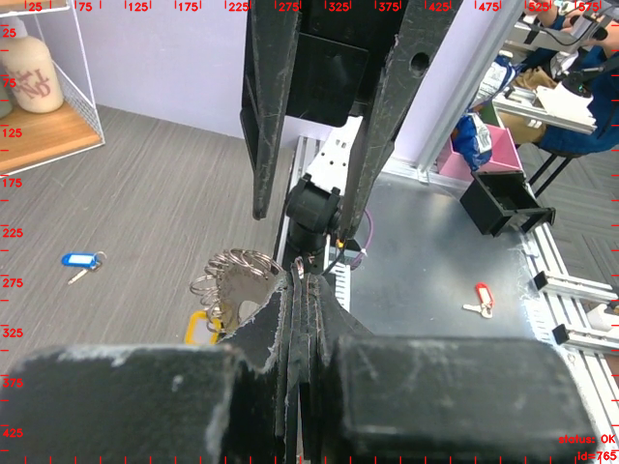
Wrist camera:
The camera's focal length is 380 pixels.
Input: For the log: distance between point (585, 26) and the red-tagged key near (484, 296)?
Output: Looks like 577 mm.
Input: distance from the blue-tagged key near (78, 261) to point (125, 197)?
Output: Straight line: 145 mm.
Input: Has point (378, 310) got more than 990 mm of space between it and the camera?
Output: No.
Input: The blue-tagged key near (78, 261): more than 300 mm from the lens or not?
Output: Yes.
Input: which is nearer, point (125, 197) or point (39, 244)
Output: Point (39, 244), I think.
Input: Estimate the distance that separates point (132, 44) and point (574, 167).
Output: That's roughly 3088 mm.
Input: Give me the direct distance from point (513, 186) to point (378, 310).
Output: roughly 474 mm
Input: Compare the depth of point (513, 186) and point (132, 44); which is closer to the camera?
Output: Should be point (132, 44).
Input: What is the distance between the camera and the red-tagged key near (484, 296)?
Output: About 677 mm from the camera.
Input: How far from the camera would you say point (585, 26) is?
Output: It's roughly 745 mm from the lens.
